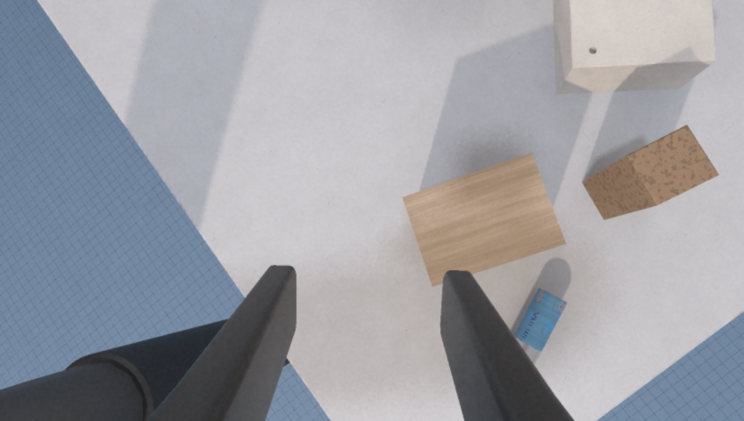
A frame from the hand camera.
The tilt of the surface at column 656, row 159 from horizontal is 0°.
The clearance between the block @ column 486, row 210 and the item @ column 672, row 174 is 0.04 metres.
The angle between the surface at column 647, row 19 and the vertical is 90°.
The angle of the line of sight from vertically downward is 11°.
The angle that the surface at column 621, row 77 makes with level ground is 90°.
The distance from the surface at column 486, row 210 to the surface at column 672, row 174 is 0.10 metres.
